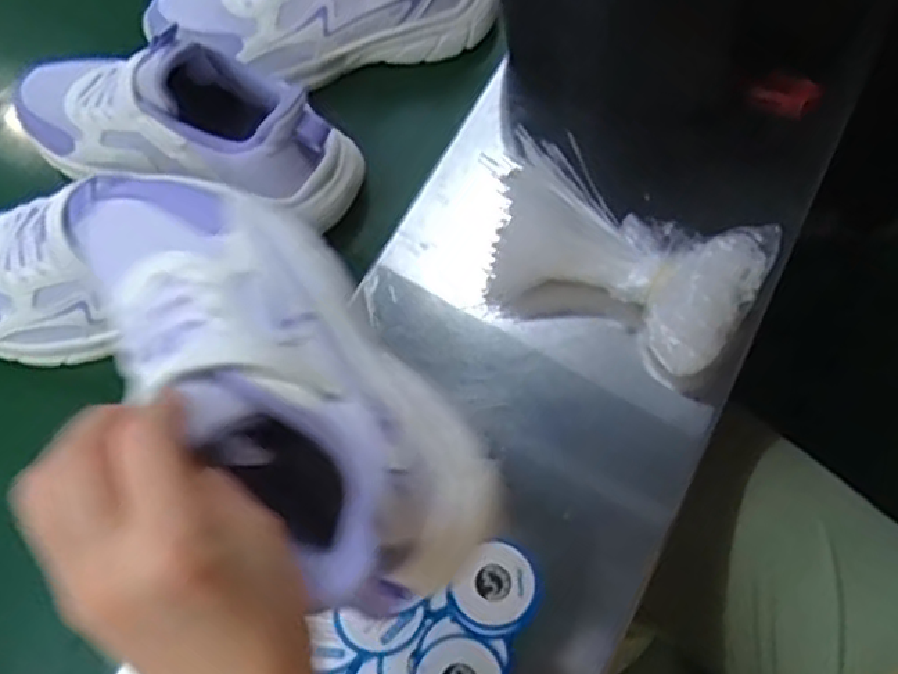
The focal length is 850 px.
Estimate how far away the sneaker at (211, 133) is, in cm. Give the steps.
Edges: (15, 87), (365, 165)
Physical size across the view: about 23.4 cm
Size in the image = sqrt((365 - 15)^2 + (165 - 87)^2) = 359 px
Depth = focal length * physical size / size in the image = 850 * 23.4 / 359 = 55.4 cm
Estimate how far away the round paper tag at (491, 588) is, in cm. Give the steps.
Edges: (523, 553), (466, 625)
Physical size across the view: about 5.0 cm
Size in the image = sqrt((523 - 466)^2 + (625 - 553)^2) = 92 px
Depth = focal length * physical size / size in the image = 850 * 5.0 / 92 = 46.2 cm
